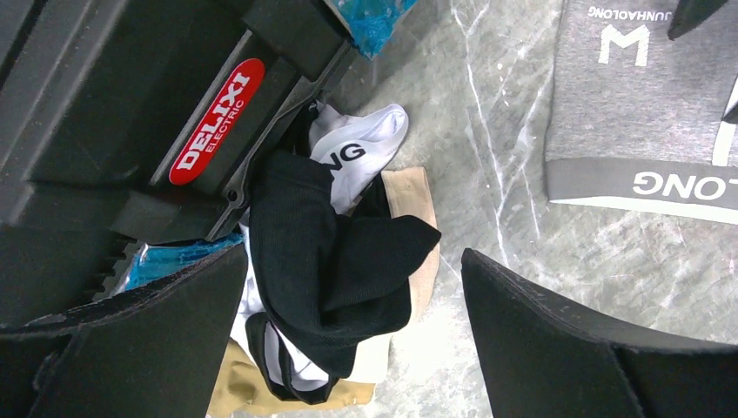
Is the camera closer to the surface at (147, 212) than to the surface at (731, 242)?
Yes.
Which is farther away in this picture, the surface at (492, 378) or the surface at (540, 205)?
The surface at (540, 205).
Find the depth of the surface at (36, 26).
126 mm.
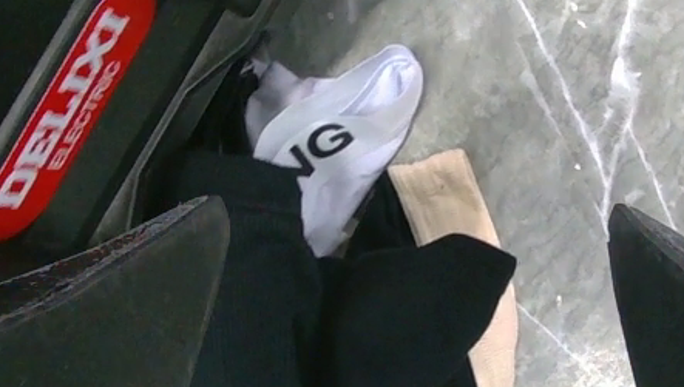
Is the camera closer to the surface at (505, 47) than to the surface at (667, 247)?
No.
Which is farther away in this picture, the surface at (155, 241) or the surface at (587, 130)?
The surface at (587, 130).
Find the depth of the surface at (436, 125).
311 mm.
